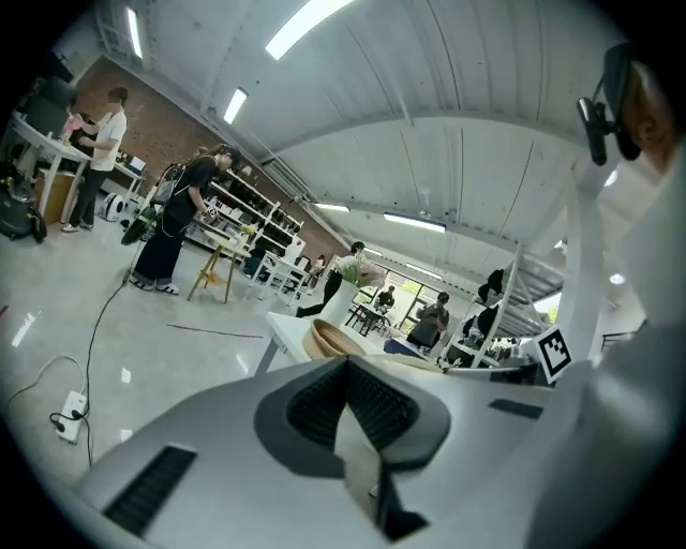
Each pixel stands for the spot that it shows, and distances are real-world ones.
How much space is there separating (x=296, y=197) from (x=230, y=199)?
1808 mm

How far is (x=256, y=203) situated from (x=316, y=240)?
2.21 meters

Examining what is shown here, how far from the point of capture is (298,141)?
2.46 meters

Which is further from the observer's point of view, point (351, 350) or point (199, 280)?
point (199, 280)

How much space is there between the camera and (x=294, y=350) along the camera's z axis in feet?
1.38

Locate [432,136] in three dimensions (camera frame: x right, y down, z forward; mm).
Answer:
(1009, -1579, 1364)

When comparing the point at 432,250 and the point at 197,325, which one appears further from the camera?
the point at 432,250

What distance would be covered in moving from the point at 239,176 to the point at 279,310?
3.28 metres

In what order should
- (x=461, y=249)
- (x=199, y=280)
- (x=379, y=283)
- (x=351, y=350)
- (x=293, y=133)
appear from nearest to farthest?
(x=351, y=350) < (x=379, y=283) < (x=199, y=280) < (x=293, y=133) < (x=461, y=249)

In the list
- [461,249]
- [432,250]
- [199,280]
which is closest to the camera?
[199,280]

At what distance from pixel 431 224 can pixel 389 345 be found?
6.534 ft

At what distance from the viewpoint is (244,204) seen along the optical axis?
334.3 centimetres

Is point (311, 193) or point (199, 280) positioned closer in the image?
point (199, 280)

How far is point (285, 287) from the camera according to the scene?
13.508 ft

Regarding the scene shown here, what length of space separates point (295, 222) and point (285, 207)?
52.5 cm

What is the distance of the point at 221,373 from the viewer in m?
0.88

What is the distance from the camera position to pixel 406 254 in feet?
14.85

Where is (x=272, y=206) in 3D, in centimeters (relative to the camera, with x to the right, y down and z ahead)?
(-185.4, -181.1, 385.5)

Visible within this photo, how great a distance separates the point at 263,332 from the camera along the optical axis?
1732 mm

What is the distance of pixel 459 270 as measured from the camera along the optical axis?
3.85 meters

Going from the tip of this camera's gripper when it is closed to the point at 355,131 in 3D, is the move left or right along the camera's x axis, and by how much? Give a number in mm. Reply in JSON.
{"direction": "right", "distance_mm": 155}

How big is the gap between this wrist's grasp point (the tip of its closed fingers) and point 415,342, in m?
2.83

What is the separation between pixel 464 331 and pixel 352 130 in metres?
2.85

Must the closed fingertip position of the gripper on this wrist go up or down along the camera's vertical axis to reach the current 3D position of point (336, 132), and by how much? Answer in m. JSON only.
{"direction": "up", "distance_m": 2.053}

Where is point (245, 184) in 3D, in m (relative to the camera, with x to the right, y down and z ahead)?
(-2.267, -2.106, 3.142)

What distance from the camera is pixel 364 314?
14.554ft

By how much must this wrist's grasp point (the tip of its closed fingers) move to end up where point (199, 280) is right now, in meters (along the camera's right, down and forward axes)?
(-1.491, -0.002, 1.239)
